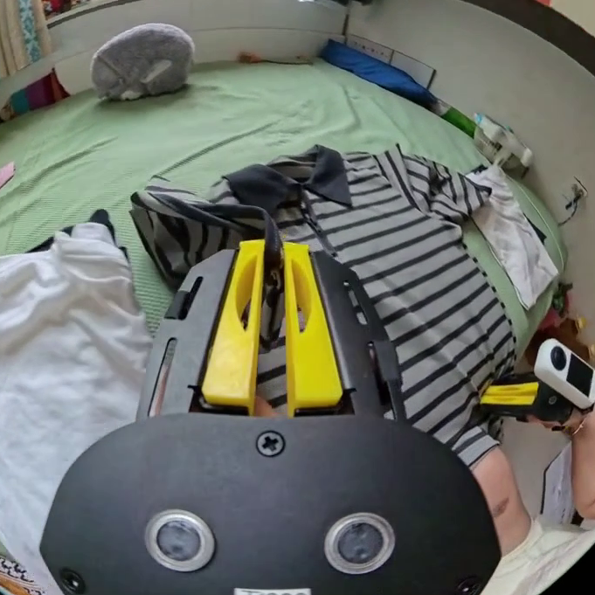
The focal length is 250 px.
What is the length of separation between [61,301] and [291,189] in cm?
34.1

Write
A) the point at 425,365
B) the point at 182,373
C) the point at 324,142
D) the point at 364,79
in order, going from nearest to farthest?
the point at 182,373 < the point at 425,365 < the point at 324,142 < the point at 364,79

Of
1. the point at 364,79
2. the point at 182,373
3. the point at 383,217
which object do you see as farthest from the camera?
the point at 364,79

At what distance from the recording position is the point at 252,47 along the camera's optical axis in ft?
2.786

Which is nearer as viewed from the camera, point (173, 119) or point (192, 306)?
point (192, 306)

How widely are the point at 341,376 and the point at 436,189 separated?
561mm

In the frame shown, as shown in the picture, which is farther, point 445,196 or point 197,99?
point 197,99

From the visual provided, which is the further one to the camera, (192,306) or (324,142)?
(324,142)

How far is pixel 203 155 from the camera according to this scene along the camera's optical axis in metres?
0.428

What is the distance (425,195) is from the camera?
42.6 cm

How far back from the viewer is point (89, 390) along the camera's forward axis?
0.149 meters

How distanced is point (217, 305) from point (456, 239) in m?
0.474

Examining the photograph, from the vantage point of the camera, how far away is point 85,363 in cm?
15.4

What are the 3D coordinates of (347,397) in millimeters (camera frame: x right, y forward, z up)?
(15, 70, -30)

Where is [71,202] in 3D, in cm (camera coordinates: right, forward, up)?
(-43.7, 32.1, 16.7)

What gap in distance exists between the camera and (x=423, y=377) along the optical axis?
30.5 centimetres

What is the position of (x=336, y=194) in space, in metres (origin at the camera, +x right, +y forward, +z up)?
(0.074, 0.420, 0.185)

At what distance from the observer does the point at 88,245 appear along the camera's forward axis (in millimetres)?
156

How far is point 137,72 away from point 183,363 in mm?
978

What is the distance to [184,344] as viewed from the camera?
7.4 centimetres

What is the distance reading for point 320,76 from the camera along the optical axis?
0.820 meters

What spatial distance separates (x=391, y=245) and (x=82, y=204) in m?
0.570

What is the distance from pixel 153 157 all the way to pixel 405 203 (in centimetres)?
53.4
